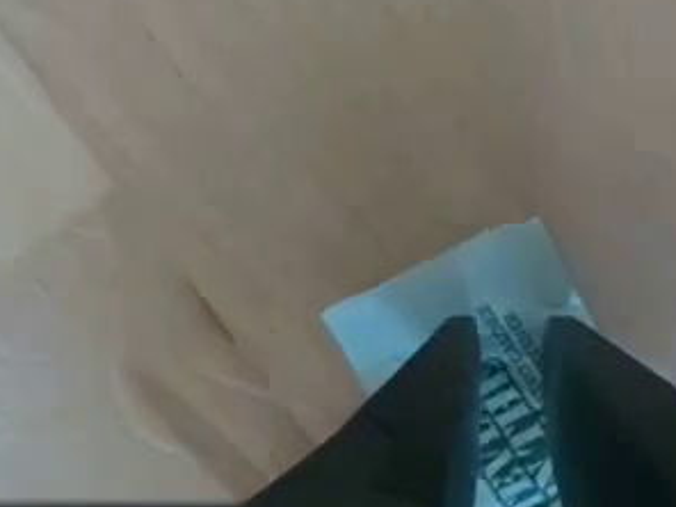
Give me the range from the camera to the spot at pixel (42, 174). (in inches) Looks like 4.6 inches.
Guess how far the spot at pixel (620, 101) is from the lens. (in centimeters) Approximately 9.8 centimeters.
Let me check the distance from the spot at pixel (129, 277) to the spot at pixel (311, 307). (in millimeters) Around 28 millimeters.
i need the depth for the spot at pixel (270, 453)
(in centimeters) 12.4 centimeters, roughly.
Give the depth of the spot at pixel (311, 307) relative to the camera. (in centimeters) Roughly 11.5 centimeters.
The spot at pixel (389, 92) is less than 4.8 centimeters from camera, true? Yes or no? No
